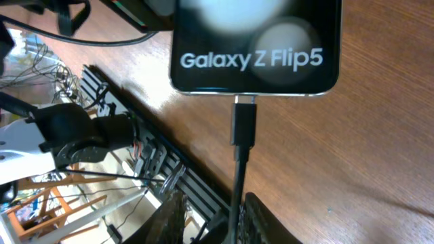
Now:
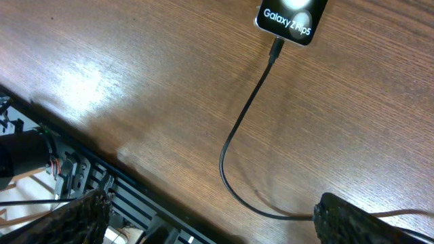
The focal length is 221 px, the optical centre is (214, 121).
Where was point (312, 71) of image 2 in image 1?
[427, 91]
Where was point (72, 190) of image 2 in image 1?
[147, 171]
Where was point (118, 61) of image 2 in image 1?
hidden
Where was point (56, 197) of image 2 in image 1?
[135, 175]
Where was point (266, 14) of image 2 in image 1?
moved
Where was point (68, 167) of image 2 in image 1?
[148, 151]
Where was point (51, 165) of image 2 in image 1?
[133, 146]
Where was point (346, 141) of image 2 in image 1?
out of view
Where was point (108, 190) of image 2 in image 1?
[179, 178]
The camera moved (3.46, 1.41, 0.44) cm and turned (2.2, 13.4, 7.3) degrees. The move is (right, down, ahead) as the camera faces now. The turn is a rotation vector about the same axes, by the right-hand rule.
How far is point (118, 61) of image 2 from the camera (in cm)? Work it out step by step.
In image 1: hidden, so can't triangulate
Estimated depth ≈ 32.0 cm
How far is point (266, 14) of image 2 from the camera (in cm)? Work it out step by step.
In image 1: it moved, so can't triangulate
Estimated depth ≈ 22.3 cm
